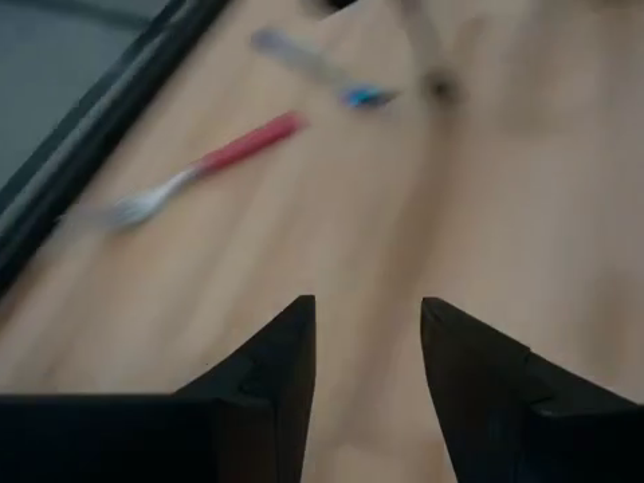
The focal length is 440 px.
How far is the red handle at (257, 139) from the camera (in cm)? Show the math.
Real span ≈ 9.5 cm
Edges: (200, 168), (301, 117)
Span in pixels = sqrt((301 - 200)^2 + (168 - 117)^2) = 113 px
Depth = focal length * real span / span in pixels = 440 * 9.5 / 113 = 37.0 cm
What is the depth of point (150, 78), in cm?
38.9
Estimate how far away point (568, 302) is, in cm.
28.7
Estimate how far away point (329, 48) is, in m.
0.42
